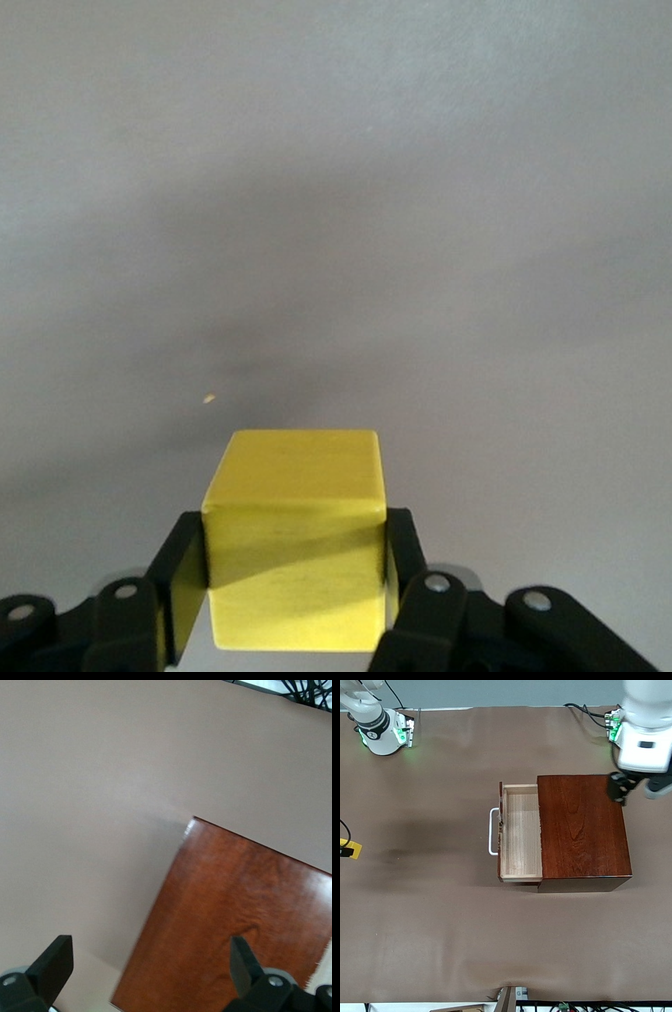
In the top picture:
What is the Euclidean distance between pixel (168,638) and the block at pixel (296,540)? Roughly 0.038 meters.
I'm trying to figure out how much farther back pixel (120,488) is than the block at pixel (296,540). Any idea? About 0.245 meters further away.
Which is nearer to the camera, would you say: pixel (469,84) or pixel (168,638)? Going with pixel (168,638).
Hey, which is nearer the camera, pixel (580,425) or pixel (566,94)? Pixel (566,94) is closer.
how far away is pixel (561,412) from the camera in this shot Its depth is about 0.352 meters.
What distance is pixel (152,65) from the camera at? The camera is 0.286 meters from pixel (152,65).
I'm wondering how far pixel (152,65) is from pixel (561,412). Straight line: 0.319 meters.
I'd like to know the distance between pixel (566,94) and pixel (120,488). Somewhere around 0.379 meters.
